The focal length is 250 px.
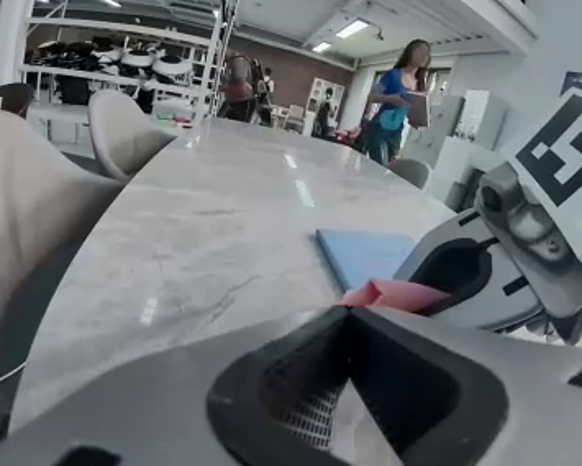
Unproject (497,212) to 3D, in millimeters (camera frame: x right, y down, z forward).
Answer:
(121, -8, 115)

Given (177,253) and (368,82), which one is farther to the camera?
(368,82)

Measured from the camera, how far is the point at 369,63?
432.2cm

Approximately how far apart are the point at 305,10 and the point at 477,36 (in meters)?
3.03

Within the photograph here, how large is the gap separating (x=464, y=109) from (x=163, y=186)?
11.499 feet

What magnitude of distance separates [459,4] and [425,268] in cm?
302.1

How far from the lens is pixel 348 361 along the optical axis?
111mm

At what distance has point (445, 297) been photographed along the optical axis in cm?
13.9

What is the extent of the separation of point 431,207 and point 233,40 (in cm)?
592.5

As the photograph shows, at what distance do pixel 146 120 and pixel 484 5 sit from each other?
316.7 centimetres

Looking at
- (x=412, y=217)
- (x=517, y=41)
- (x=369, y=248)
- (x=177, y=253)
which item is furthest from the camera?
(x=517, y=41)

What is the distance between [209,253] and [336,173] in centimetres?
46.7

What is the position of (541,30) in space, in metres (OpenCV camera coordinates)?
(2.922, -2.346, 1.362)

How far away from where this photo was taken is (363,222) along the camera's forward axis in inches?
15.27

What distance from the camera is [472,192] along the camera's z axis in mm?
2493

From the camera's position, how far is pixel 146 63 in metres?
1.76

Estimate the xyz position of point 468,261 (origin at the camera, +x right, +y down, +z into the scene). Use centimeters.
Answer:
(11.7, 2.4, 14.1)

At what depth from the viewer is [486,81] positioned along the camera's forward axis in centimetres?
229.6

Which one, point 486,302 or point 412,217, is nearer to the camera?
point 486,302

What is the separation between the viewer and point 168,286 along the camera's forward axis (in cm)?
20.0

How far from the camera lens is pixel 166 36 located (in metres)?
1.58

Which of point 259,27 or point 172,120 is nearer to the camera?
point 172,120

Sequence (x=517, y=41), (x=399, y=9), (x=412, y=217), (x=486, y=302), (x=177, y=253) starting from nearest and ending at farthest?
(x=486, y=302) → (x=177, y=253) → (x=412, y=217) → (x=517, y=41) → (x=399, y=9)
